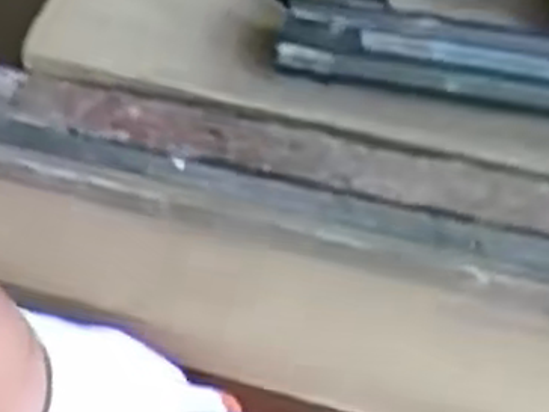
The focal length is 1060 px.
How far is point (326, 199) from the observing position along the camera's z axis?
1.908 feet

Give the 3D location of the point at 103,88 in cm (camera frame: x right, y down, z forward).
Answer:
(-10.3, -7.0, 64.3)

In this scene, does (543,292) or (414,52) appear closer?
(543,292)

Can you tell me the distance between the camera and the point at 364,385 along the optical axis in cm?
56.4

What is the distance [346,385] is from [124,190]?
0.587 feet

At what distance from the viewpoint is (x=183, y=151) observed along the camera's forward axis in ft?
2.015

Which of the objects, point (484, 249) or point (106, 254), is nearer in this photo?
point (484, 249)

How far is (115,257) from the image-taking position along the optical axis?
0.632 metres

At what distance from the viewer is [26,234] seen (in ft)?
2.139

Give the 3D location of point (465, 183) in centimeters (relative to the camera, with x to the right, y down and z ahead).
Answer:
(10.3, -1.2, 57.2)

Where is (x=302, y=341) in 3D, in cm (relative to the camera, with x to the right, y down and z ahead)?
(1.5, 7.4, 57.2)

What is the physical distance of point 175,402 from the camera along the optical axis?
0.533 metres

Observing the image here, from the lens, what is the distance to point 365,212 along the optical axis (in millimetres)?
579

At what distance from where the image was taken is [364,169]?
1.929ft

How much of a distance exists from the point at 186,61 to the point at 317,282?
0.180 metres

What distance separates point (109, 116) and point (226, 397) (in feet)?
0.605

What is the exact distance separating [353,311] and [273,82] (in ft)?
0.487

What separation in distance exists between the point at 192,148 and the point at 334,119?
8.4 cm

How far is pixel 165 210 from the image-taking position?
624 millimetres

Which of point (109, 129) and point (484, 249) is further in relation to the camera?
point (109, 129)

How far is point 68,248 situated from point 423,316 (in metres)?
0.223
